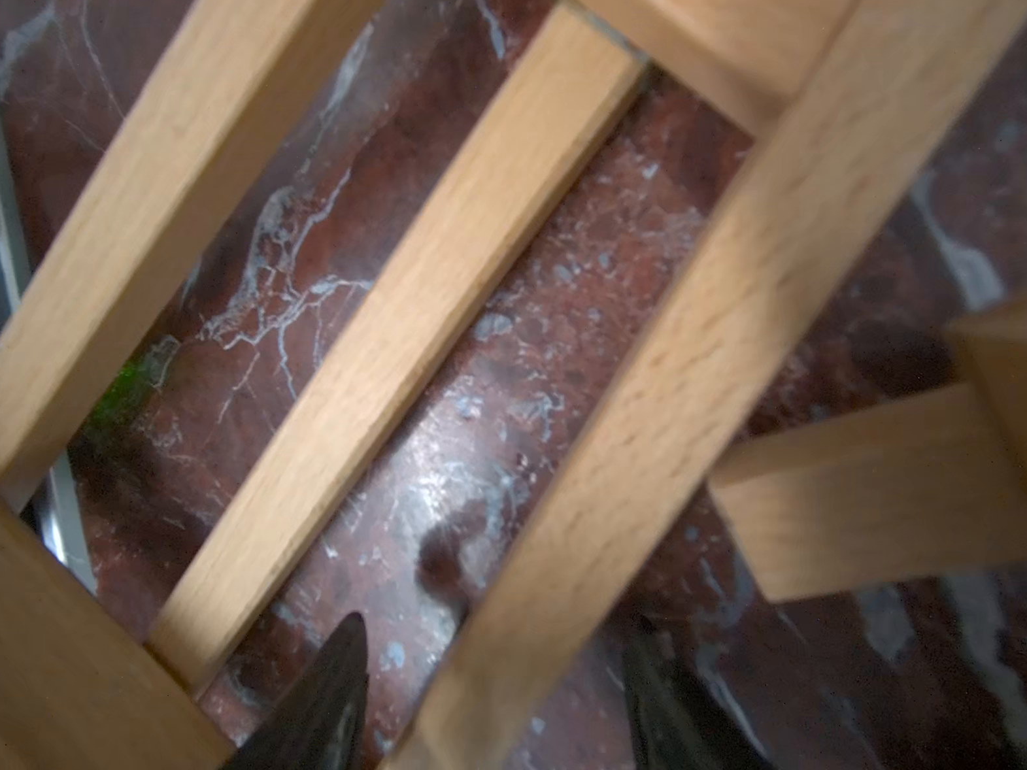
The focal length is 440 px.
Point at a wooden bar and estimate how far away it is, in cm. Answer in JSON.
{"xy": [569, 90], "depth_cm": 8.2}
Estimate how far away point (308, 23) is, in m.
0.078
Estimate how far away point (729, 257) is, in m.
0.064
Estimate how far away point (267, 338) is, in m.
0.117
